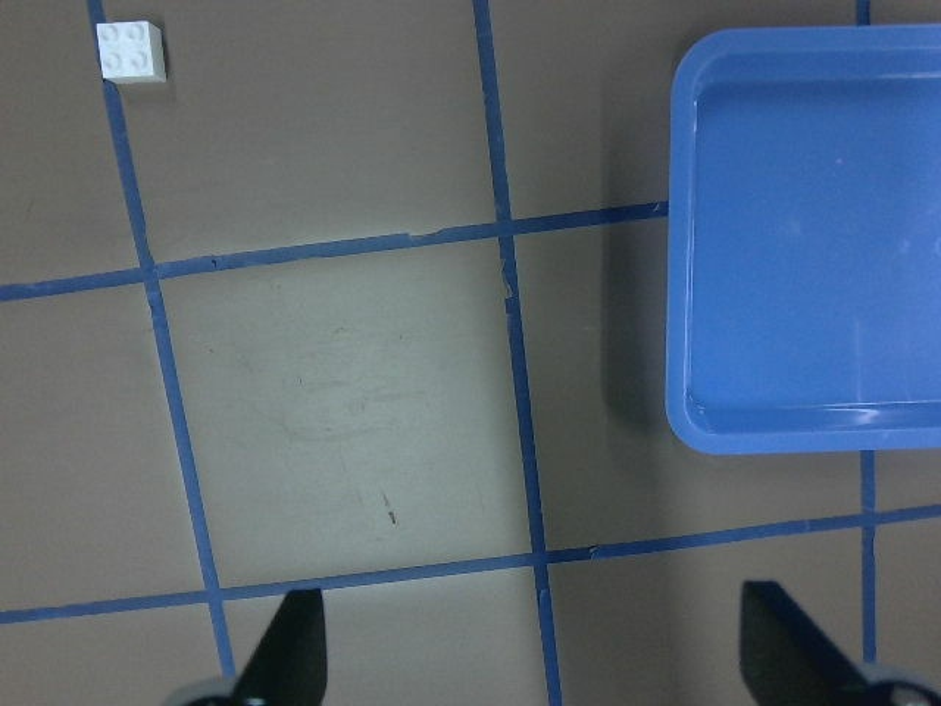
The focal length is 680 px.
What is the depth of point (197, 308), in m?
0.463
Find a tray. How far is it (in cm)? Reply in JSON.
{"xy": [804, 294], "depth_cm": 46.2}
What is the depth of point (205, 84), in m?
0.437
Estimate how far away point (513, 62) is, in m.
0.436
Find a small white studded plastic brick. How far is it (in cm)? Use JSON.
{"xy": [128, 44], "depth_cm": 41.6}
